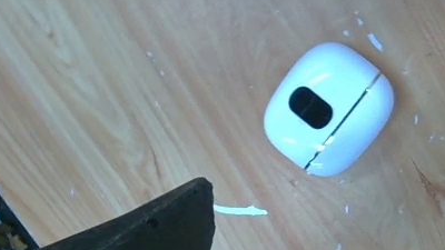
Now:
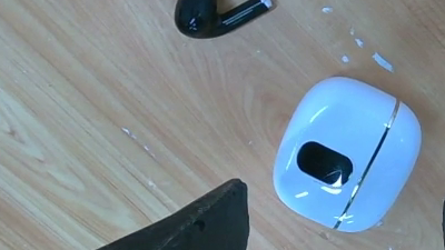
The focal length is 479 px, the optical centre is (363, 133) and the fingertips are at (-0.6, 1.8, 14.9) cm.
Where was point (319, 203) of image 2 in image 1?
[297, 142]
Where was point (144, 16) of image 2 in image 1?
out of view
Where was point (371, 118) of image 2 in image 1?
[355, 78]
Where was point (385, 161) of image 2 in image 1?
[357, 120]
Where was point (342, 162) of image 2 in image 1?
[324, 108]
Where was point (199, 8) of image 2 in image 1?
out of view
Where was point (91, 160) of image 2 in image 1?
[111, 73]
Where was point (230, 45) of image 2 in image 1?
[256, 0]
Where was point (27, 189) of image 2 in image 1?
[46, 87]
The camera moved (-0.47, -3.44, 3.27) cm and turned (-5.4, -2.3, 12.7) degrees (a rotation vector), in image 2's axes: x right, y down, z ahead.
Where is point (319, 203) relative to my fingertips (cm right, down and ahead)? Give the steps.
In image 1: (297, 142)
Lens distortion: small
Without the rotation = (297, 142) rotated by (5.4, 2.3, -12.7) degrees = (315, 109)
Shift in y = 109 - 203 = -94 px
Pixels from centre = 109 - 133 = -24 px
Depth = (focal length * move down - pixels from centre * move ahead) / shift = (479 * (-3.44) - (-24) * 3.27) / (-94) = (-1647.76 - (-78.48)) / (-94) = -1569.28 / (-94) = 16.7 cm
Right of the camera = (x - centre x) * depth / focal length = (319 - 363) * 16.7 / 479 = -1.5 cm
Down from the camera = (y - centre y) * depth / focal length = (203 - 133) * 16.7 / 479 = 2.4 cm
Offset = (right, down, depth) - fingertips = (-1.5, 2.4, 16.7) - (-0.6, 1.8, 14.9) = (-0.9, 0.6, 1.8) cm
Would the fingertips close on that exact spot? maybe
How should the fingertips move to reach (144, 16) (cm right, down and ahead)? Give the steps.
In image 1: out of view, so can't triangulate
Depth ~ 17.0 cm
Right of the camera = (x - centre x) * depth / focal length = (144 - 363) * 17.0 / 479 = -7.8 cm
Down from the camera = (y - centre y) * depth / focal length = (16 - 133) * 17.0 / 479 = -4.2 cm
Offset = (right, down, depth) - fingertips = (-7.8, -4.2, 17.0) - (-0.6, 1.8, 14.9) = (-7.2, -6.0, 2.1) cm
Would the fingertips close on that exact spot? no
